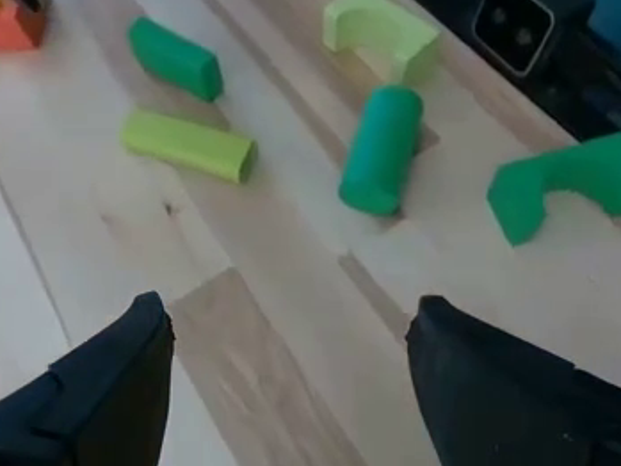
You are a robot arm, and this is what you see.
How far is the green arch at pixel [572, 182] from where the picture was taken? [cm] Roughly is fine. Leave out the unit.
=> 27
How long is the short green roll at pixel [178, 57] in actual size? [cm] Roughly is fine. Leave out the unit.
=> 6
How long would a straight line from the short green roll at pixel [178, 57] to the green arch at pixel [572, 182] be? [cm] Roughly is fine. Leave out the unit.
=> 21
What distance is the short green roll at pixel [178, 57] from the camera at? [cm] Roughly is fine. Leave out the unit.
=> 32
